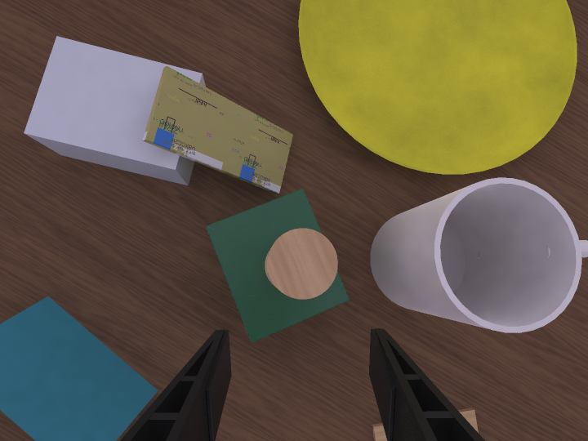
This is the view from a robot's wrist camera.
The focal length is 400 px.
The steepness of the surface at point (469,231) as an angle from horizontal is 90°.
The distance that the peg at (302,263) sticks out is 6 centimeters.
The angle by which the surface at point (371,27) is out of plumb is 90°.
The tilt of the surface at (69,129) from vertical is 90°.
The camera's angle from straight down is 9°.
